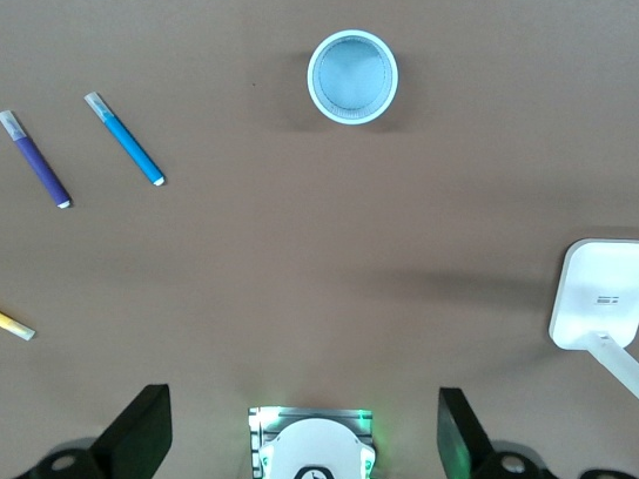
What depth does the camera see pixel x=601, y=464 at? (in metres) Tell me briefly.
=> The range from the camera to pixel x=601, y=464 is 0.740 m.
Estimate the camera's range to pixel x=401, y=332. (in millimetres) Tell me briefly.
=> The camera sees pixel x=401, y=332 at a depth of 666 mm.
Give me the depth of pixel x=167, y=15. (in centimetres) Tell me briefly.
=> Relative to the camera, pixel x=167, y=15 sits at a depth of 52.7 cm.
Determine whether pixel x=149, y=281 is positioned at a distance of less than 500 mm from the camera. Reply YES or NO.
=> NO.
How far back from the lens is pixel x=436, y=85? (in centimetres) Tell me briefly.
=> Pixel x=436, y=85 has a depth from the camera of 53.7 cm.
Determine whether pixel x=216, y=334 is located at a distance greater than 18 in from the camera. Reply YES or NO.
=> YES.
